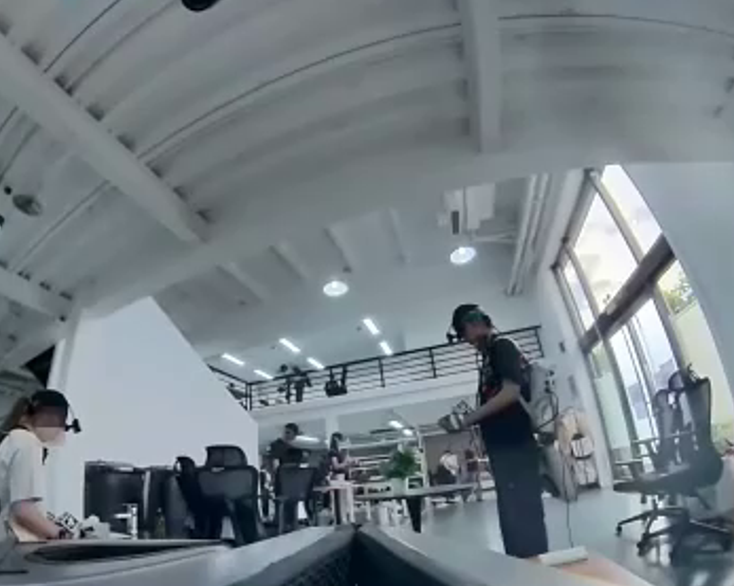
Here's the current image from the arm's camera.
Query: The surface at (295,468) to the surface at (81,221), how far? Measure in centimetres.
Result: 266.8 centimetres.
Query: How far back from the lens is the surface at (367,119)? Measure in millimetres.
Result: 1750 millimetres.
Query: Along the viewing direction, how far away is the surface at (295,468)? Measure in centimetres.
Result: 256.2 centimetres.
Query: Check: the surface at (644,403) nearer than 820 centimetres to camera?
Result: Yes.
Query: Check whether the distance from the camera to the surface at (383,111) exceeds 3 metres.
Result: No.
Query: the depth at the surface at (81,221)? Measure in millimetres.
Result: 1875 millimetres.
